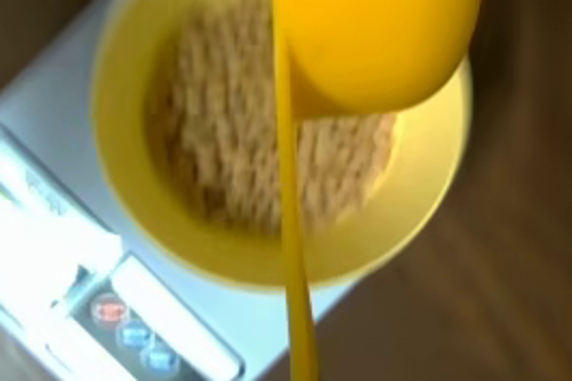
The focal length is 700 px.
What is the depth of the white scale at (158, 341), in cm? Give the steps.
True size ~ 15.3 cm
Edge pixels: (0, 94), (271, 365)
Size in pixels = sqrt((271 - 0)**2 + (365 - 94)**2) = 383 px
Distance from the camera = focal length * true size / size in pixels = 700 * 15.3 / 383 = 28.0 cm
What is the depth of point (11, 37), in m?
0.29
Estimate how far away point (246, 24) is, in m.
0.25
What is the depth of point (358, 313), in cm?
31.4
